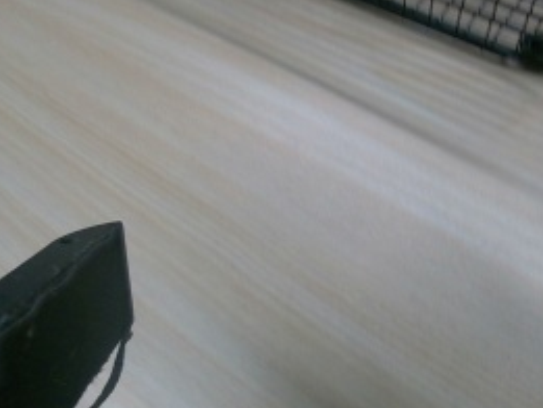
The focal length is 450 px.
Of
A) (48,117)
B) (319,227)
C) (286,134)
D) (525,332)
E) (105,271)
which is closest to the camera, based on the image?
(105,271)

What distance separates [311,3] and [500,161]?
12.2 centimetres

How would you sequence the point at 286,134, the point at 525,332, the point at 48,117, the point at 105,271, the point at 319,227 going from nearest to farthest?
the point at 105,271 → the point at 525,332 → the point at 319,227 → the point at 286,134 → the point at 48,117

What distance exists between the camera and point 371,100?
7.44 inches

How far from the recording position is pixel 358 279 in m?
0.154

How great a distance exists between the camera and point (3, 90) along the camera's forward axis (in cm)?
23.2

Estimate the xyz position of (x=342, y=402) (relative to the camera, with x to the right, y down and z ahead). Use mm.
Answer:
(22, 61, 136)

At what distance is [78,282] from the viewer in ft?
0.234

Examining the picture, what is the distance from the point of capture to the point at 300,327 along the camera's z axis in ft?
0.490

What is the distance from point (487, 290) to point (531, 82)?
9.4 cm

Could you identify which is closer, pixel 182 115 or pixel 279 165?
pixel 279 165

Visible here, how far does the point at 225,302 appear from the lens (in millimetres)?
158

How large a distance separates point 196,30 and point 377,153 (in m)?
0.115

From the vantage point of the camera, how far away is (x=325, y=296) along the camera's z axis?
0.502 feet

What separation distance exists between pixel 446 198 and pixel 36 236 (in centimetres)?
16.0

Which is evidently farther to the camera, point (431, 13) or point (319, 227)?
point (431, 13)

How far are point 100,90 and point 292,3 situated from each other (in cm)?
10.2

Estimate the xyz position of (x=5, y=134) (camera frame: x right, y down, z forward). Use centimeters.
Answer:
(-12.2, -3.2, 21.7)

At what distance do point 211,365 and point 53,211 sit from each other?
0.095 m

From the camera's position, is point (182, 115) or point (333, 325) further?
point (182, 115)

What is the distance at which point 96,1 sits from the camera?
0.254m

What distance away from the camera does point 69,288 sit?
7.0 cm

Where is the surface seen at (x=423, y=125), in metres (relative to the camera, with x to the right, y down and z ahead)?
(0.062, -0.032, 0.178)
